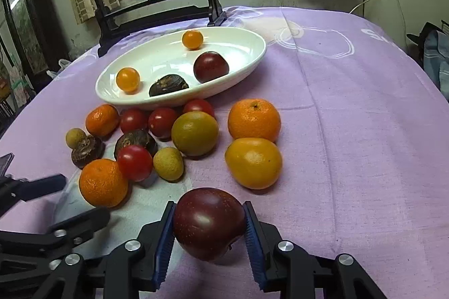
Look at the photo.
**Do you know how wide the yellow fruit at (252, 160) is? Measure in cm. No need to be exact.**
4 centimetres

**What is the depth value of the white plate? Measure in cm. No need to be exact.**
34 centimetres

